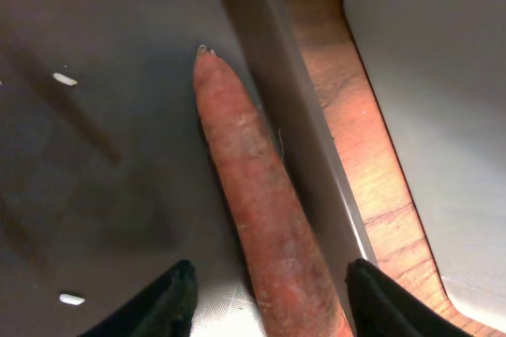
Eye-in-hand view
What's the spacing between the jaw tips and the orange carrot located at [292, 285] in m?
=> Distance is 0.009m.
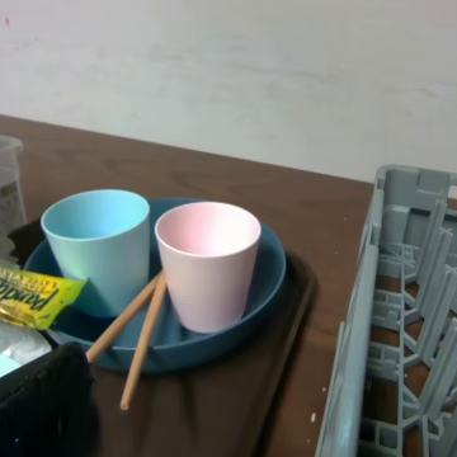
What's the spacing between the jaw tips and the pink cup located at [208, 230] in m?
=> Distance is 0.241m.
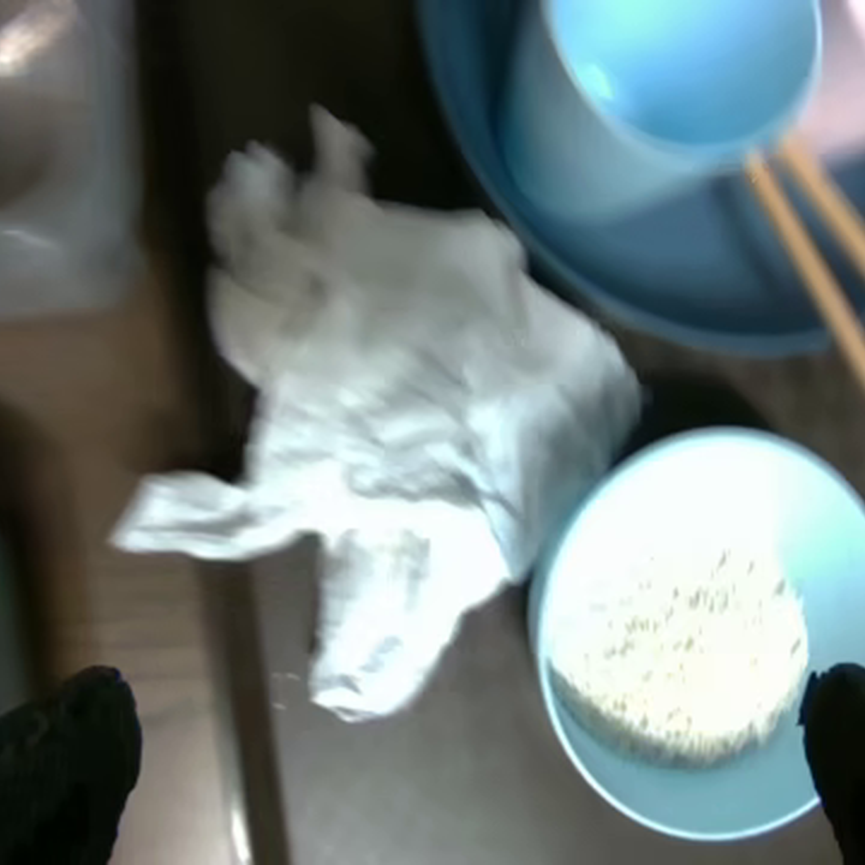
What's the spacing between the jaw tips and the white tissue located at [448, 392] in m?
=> Distance is 0.144m.
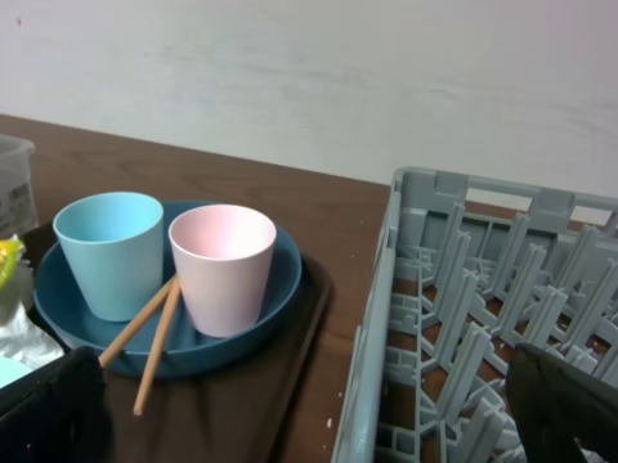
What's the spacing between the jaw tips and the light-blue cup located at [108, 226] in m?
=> Distance is 0.282m.
